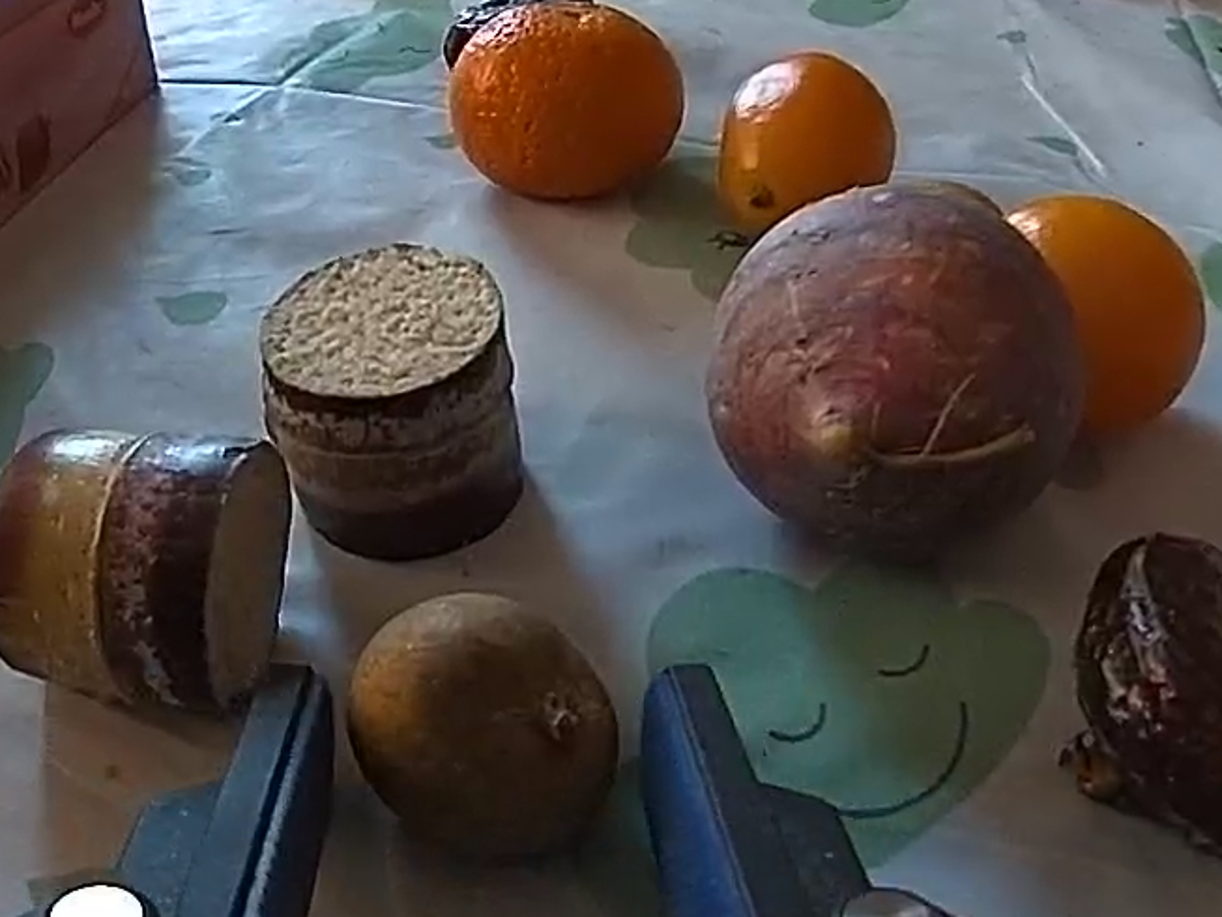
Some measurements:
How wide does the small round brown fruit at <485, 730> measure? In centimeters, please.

2.5 cm

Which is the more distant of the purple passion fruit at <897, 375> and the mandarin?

The mandarin

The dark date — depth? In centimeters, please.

9.4 cm

